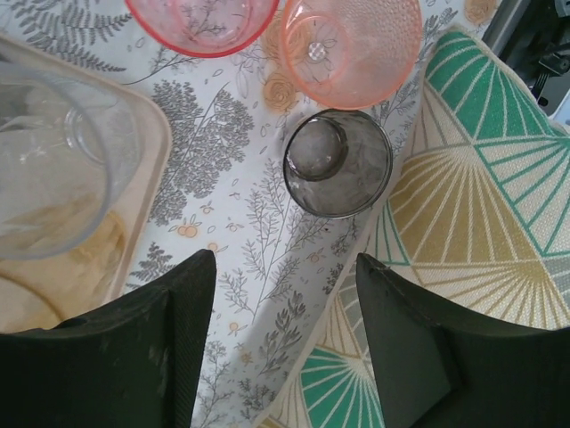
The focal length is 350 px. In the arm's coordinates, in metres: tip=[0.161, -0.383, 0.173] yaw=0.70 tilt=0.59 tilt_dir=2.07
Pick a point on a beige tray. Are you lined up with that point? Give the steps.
Beige tray: pixel (134, 205)
Going straight down, the gripper lands at: (262, 182)
Gap right in the image ≈ -0.109 m
Gap up in the image ≈ -0.016 m
Image right, in the arm's axes = (cos(yaw), sin(yaw)) = (cos(0.70), sin(0.70)) = (0.765, 0.644)
Image up, in the arm's axes = (-sin(yaw), cos(yaw)) = (-0.644, 0.765)
Move = gap right * image right + gap up * image up = -0.109 * (0.765, 0.644) + (-0.016) * (-0.644, 0.765) = (-0.073, -0.082) m
Goal = tip + move = (0.161, -0.383) + (-0.073, -0.082) = (0.088, -0.465) m
Distance to move = sqrt((-0.073)^2 + (-0.082)^2) = 0.110 m
Lined up (within 0.02 m)? 0.110 >= 0.02, so no
